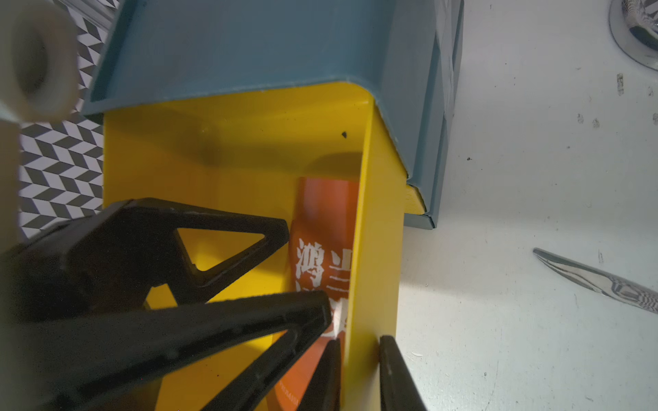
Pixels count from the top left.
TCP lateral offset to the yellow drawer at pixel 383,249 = right: 13 mm
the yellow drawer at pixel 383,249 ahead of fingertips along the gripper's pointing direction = 18 mm
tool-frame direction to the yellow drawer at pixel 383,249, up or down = up
